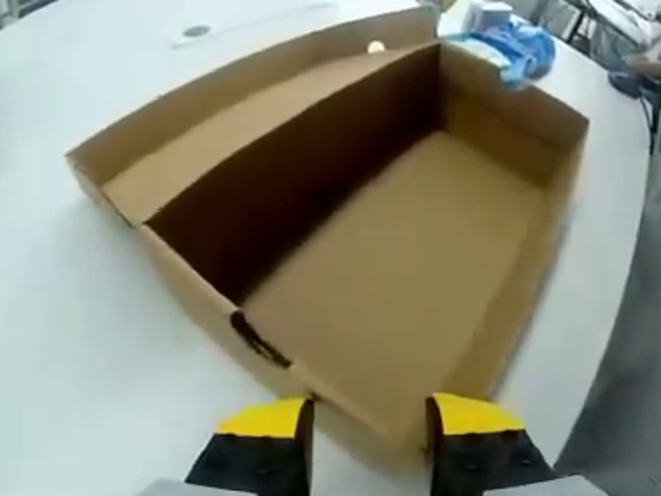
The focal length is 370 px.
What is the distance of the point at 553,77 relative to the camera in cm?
49.2

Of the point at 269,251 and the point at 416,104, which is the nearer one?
the point at 269,251

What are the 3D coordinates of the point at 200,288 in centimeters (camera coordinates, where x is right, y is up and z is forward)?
(-5.1, -1.6, 13.9)

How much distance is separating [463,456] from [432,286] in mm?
177

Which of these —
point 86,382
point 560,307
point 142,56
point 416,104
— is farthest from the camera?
point 142,56

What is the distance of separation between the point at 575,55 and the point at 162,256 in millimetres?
879

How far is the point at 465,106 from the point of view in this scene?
311 millimetres

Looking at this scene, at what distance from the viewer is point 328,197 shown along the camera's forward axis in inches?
10.85

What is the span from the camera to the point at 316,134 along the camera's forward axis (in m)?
0.227

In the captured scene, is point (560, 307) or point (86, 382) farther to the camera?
point (560, 307)

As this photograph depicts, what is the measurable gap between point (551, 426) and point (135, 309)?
283 millimetres

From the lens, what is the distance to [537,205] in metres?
0.297

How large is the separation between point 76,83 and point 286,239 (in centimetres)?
37.6

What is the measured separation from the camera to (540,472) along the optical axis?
5.9 centimetres

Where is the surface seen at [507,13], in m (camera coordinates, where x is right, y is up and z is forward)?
(0.300, 0.413, 0.498)

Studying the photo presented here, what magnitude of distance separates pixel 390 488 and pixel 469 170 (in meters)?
0.267

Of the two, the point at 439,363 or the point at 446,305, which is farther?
the point at 446,305

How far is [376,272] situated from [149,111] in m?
0.229

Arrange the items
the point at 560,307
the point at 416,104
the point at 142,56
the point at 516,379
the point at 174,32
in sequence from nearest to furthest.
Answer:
the point at 516,379, the point at 560,307, the point at 416,104, the point at 142,56, the point at 174,32

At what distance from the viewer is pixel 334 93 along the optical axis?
21.7 centimetres

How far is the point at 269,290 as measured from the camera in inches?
9.09

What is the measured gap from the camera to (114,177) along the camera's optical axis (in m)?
0.257

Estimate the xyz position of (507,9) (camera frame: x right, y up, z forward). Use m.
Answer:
(0.300, 0.420, 0.495)
